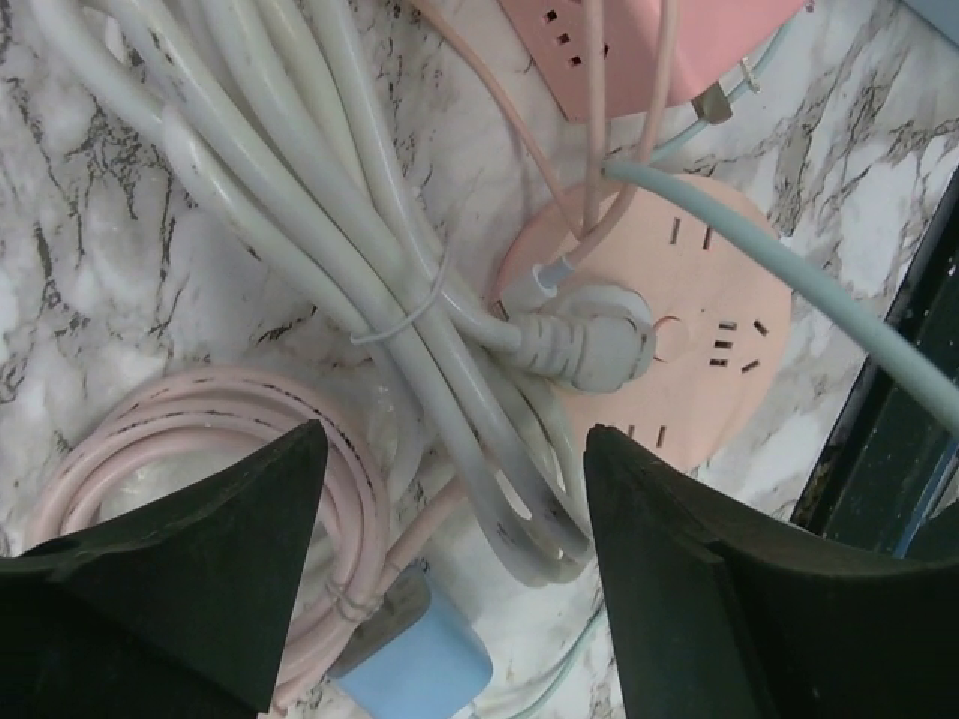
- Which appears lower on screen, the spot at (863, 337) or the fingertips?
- The fingertips are lower in the camera image.
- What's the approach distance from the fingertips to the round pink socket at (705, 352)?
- Close to 4.5 cm.
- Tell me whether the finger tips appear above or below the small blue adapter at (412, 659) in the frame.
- The finger tips appear above the small blue adapter at (412, 659) in the frame.
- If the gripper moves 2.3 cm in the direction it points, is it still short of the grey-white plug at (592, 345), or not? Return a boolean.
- False
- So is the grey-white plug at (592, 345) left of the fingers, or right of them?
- Easy: right.
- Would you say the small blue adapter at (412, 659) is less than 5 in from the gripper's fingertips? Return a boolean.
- True
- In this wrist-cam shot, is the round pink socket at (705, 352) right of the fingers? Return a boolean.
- True
